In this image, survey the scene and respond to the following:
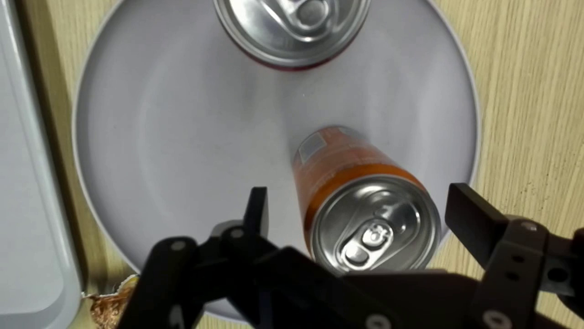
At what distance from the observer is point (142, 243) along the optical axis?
0.793 feet

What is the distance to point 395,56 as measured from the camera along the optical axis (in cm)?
21.7

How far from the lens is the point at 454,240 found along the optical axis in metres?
0.259

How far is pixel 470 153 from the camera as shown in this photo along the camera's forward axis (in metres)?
0.229

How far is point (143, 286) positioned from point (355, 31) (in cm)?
10.4

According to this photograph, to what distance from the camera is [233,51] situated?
215 mm

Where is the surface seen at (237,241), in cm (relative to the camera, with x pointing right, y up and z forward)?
(-1.9, -2.6, 10.8)

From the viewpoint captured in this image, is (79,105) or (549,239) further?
(79,105)

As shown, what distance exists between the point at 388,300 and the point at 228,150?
16.9 cm

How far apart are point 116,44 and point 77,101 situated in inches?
1.70

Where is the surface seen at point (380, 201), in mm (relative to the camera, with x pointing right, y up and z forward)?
(34, -16, 133)

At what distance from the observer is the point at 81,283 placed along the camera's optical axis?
24.2cm

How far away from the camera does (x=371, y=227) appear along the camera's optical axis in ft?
0.443

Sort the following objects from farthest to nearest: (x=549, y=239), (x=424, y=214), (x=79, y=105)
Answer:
(x=79, y=105) > (x=424, y=214) > (x=549, y=239)

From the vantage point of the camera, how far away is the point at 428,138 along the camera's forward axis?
231 mm

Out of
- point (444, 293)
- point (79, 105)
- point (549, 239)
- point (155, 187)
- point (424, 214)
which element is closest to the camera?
point (444, 293)

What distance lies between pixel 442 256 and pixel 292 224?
12.2 centimetres

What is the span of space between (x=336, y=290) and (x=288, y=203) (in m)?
0.166

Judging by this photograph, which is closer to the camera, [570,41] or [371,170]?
[371,170]

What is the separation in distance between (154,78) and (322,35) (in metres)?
0.144

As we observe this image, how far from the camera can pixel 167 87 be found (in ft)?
0.720

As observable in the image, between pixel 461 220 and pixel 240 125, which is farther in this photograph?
pixel 240 125

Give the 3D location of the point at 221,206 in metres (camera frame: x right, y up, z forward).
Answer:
(-0.053, -0.034, 0.243)
